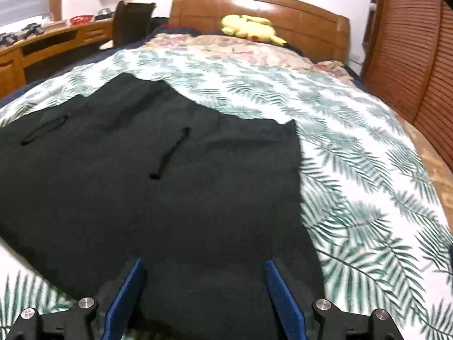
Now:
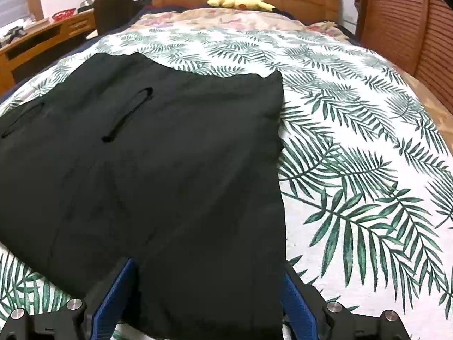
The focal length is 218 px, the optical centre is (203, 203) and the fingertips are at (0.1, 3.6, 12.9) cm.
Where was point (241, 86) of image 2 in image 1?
[265, 131]
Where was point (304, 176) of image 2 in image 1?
[317, 227]
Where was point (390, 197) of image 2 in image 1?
[384, 246]
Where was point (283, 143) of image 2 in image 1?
[301, 196]
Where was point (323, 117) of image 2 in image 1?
[333, 170]
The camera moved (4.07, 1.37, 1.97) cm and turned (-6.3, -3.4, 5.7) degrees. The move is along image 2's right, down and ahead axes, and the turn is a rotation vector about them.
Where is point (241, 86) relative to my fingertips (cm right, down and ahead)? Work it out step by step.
Match in image 1: (265, 131)
Lens distortion: noticeable, but triangulation still works here
Without the rotation = (265, 131) rotated by (6.3, 3.4, -5.7) degrees = (273, 95)
Shift in x = 273 - 241 = 32 px
Pixels from centre = 273 - 203 = 70 px
Depth = (focal length * move right - pixels from centre * move ahead) / shift = (218 * 4.07 - 70 * 1.97) / 32 = (887.26 - 137.9) / 32 = 749.36 / 32 = 23.4 cm
Right of the camera: about 4.6 cm
Down from the camera: about -14.2 cm
From the fingertips = (right, down, depth) - fingertips = (4.6, -14.2, 23.4) - (0.1, 3.6, 12.9) = (4.5, -17.8, 10.5) cm
Between the fingers? no
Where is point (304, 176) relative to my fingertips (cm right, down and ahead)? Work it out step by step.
Match in image 1: (317, 227)
Lens distortion: too large to triangulate
Depth by eye: about 17.0 cm
Right of the camera: about 8.6 cm
Down from the camera: about -2.3 cm
From the fingertips = (right, down, depth) - fingertips = (8.6, -2.3, 17.0) - (0.1, 3.6, 12.9) = (8.5, -5.9, 4.1) cm
Between the fingers? no
